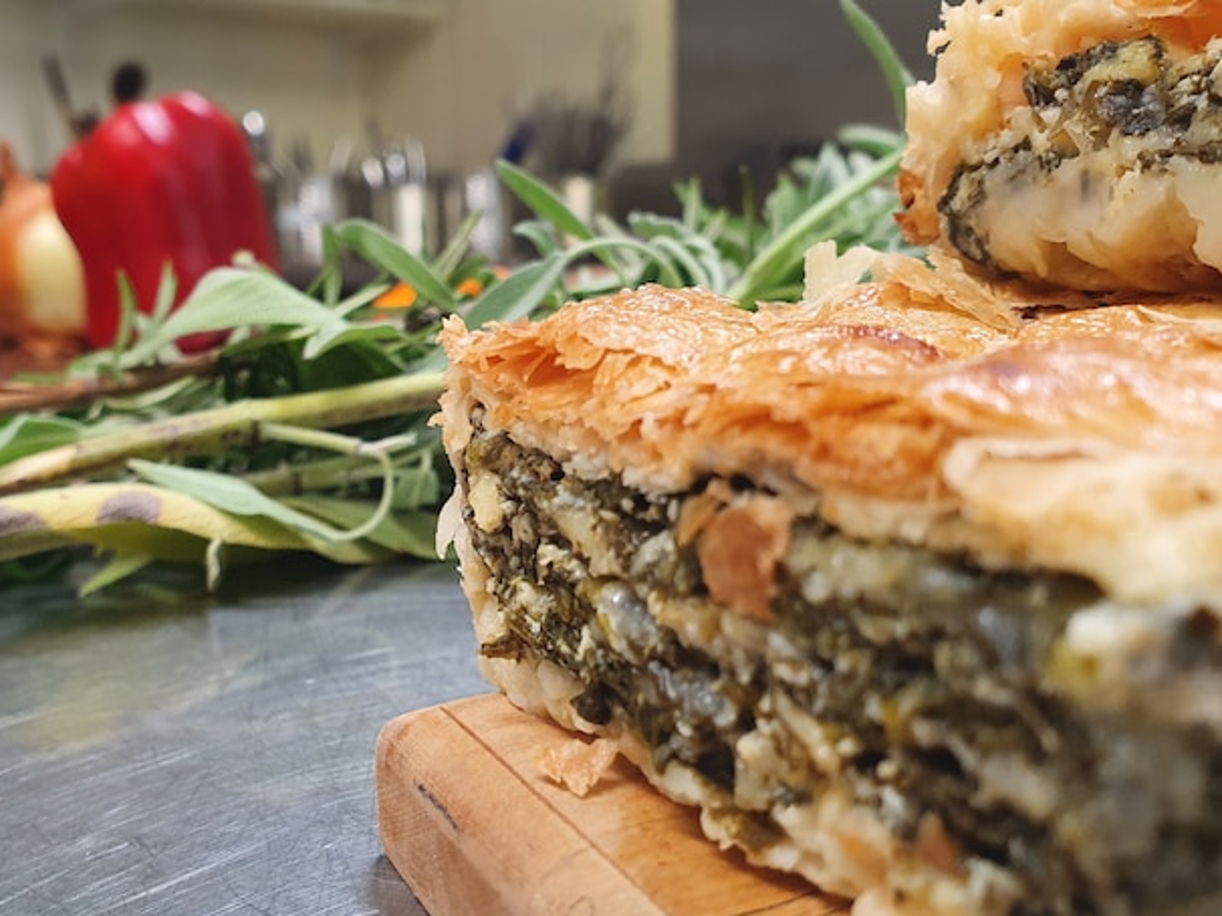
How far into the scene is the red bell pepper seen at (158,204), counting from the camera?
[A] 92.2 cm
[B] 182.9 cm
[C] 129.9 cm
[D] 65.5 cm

[D] 65.5 cm

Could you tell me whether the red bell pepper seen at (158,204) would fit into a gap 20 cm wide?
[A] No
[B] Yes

[B] Yes

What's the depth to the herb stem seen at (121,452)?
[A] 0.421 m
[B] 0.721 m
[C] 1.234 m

[A] 0.421 m

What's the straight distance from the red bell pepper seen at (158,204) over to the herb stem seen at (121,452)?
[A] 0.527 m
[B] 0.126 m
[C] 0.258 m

[C] 0.258 m

